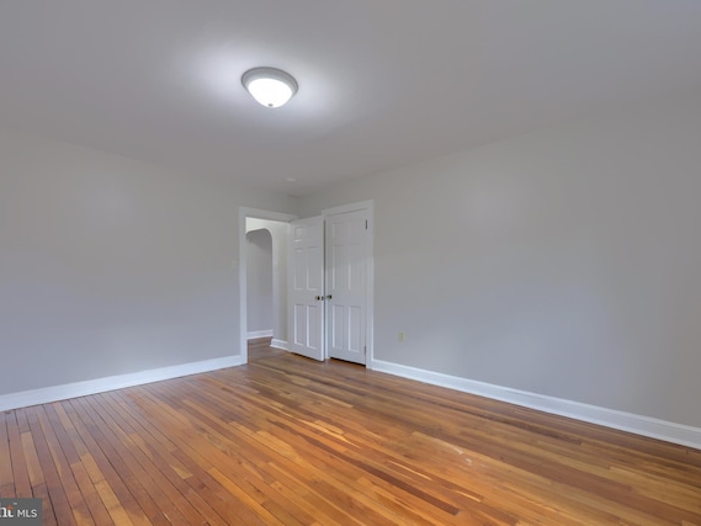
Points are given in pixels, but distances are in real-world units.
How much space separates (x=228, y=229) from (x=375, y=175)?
2.11m

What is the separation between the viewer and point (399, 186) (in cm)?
399

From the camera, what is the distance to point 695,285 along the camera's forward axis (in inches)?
90.7

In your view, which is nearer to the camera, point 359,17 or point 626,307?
point 359,17

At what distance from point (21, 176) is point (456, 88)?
3.90m

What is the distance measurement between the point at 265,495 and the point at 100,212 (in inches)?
129

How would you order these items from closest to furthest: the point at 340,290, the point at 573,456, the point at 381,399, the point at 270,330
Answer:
the point at 573,456
the point at 381,399
the point at 340,290
the point at 270,330

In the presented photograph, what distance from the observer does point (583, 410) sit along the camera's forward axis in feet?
8.86

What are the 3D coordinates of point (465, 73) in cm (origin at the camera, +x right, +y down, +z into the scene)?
(75, -124, 213)

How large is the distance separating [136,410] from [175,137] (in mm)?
2530

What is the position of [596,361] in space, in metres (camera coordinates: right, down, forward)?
(2.01, 0.80, 2.65)

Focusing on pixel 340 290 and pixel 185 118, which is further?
pixel 340 290

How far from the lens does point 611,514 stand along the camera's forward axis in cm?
164

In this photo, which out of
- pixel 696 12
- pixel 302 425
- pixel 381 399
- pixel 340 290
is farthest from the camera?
pixel 340 290

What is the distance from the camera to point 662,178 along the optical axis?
242 centimetres

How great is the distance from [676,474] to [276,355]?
436cm

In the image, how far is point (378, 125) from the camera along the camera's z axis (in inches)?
113

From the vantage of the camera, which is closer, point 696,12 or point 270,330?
point 696,12

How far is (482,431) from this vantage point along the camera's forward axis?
251cm

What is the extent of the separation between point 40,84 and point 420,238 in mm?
3457

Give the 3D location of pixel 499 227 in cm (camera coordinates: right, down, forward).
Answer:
(147, -35, 320)

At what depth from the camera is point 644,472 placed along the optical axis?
199cm

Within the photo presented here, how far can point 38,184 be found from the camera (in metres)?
3.12
